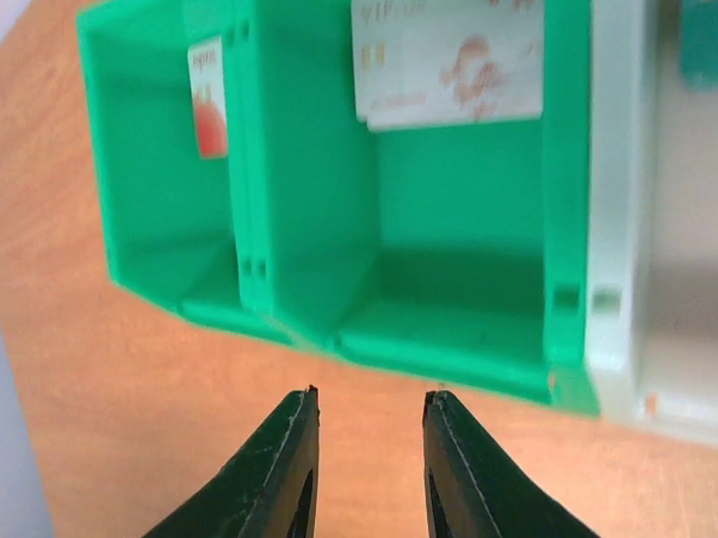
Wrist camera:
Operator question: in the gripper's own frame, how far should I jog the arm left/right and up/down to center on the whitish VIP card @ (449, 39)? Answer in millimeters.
30 right, 66 up

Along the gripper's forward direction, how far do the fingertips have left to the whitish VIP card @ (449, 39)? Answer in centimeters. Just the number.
13.1

